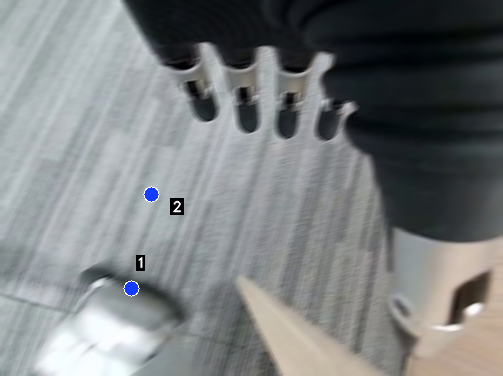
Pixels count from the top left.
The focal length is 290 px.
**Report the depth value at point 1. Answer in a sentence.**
It's about 54.5 cm away.

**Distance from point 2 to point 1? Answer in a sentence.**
They're about 18.2 cm apart.

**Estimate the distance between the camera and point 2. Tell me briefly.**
About 58.9 cm.

